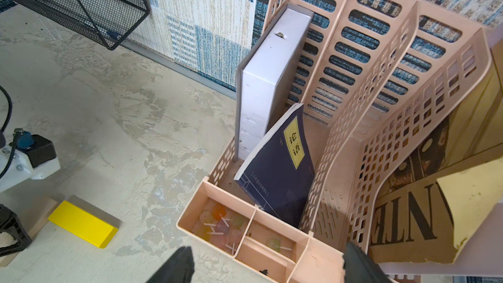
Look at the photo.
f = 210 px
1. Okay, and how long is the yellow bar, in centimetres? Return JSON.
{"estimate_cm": 9.6}
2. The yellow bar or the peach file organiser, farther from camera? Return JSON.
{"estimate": "yellow bar"}
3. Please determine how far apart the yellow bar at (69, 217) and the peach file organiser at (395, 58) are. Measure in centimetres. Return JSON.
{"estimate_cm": 49.9}
